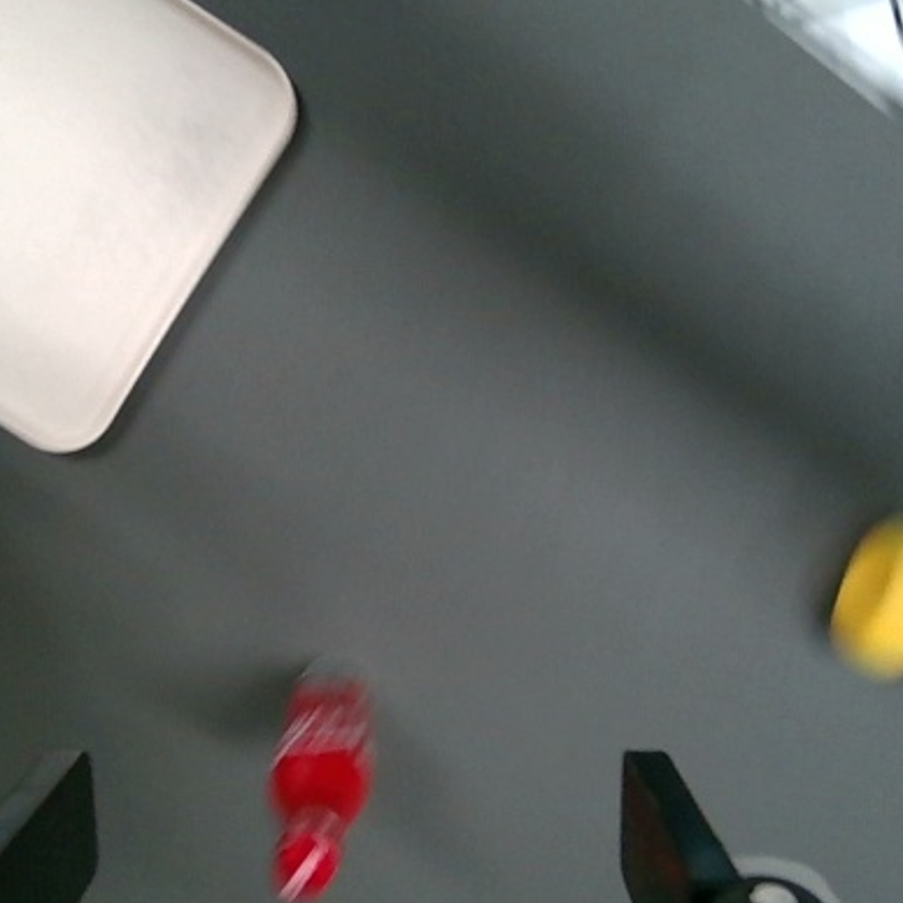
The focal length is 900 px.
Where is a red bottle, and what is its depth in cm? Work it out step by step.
Pixel: (324, 762)
Edges: (273, 774), (365, 799)
Size in the image = √((365 - 273)² + (799 - 774)²) = 95 px
Physical size ≈ 4.9 cm
Distance = focal length · physical size / size in the image = 900 · 4.9 / 95 = 46.4 cm
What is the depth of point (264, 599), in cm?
57.3
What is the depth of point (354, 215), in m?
0.541
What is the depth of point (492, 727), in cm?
58.4
